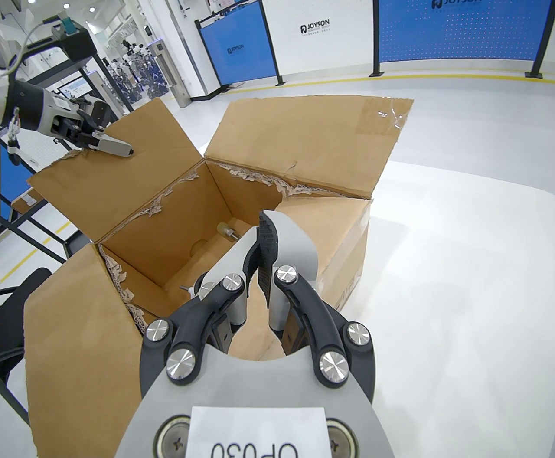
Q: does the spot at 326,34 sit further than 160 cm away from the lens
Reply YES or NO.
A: YES
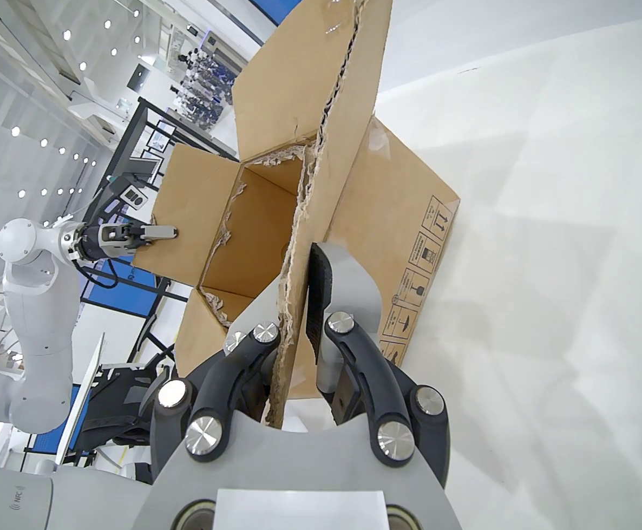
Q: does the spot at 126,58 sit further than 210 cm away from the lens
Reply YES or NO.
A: YES
